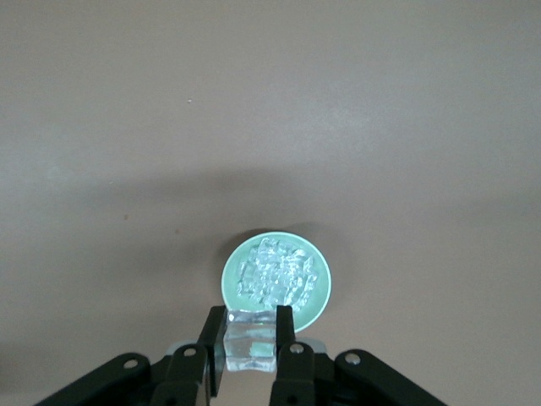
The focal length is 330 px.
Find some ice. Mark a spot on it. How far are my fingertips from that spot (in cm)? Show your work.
Where the fingertips would meet: pixel (250, 323), depth: about 16.4 cm
Ice: pixel (276, 275), depth: about 42.8 cm
Ahead = object depth - fingertip depth = 42.8 - 16.4 = 26.4 cm
Right of the fingertips: about 1.7 cm
Down from the fingertips: about 3.3 cm
Straight-line distance = sqrt(ahead^2 + right^2 + down^2) = sqrt(26.4^2 + 1.7^2 + 3.3^2) = 26.7 cm
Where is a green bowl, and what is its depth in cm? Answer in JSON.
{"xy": [303, 317], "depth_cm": 42.1}
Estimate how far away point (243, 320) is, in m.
0.151
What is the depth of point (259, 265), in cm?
42.4
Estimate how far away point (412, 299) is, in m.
0.461
